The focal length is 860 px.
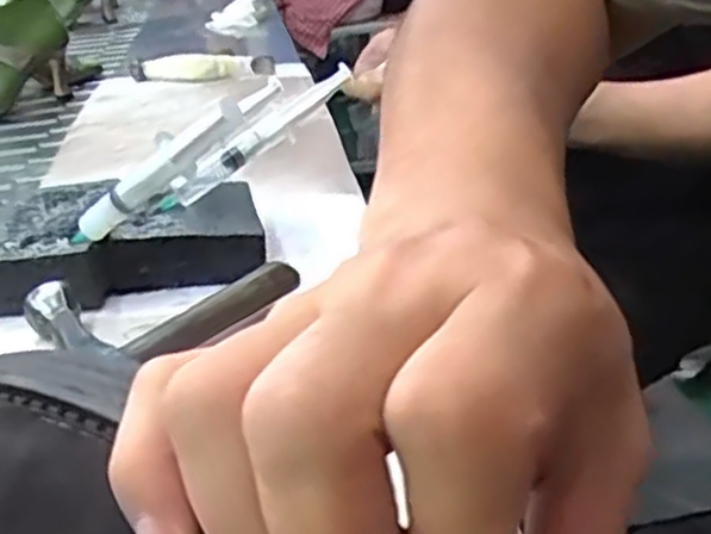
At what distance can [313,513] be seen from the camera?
13.9 centimetres

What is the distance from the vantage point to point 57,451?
19.9cm

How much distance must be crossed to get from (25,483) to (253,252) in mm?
288

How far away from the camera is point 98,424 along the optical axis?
203 millimetres

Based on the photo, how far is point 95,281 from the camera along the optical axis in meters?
0.467

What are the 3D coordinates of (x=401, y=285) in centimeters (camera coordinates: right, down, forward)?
(0.9, 0.4, 16.7)

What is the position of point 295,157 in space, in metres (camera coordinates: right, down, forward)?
(-0.046, -0.084, 0.661)

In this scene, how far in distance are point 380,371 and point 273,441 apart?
22 millimetres

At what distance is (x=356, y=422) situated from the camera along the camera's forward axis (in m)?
0.140

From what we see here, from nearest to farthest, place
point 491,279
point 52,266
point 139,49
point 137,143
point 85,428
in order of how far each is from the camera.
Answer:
point 491,279 < point 85,428 < point 52,266 < point 137,143 < point 139,49

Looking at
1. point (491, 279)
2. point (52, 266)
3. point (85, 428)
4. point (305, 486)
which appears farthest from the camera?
point (52, 266)

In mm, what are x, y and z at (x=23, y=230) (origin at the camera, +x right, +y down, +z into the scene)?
(-200, -22, 503)

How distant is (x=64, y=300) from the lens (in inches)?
16.86

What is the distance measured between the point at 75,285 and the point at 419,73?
9.58 inches

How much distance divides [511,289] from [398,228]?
8.9cm

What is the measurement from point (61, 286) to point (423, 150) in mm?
238

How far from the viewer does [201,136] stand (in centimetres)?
42.5

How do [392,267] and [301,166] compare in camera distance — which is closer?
[392,267]

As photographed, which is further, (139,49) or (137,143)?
(139,49)

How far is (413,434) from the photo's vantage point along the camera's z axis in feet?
0.451

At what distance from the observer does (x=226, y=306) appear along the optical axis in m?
0.423

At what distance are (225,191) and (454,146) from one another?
290 millimetres

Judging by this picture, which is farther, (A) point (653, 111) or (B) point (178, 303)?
(A) point (653, 111)
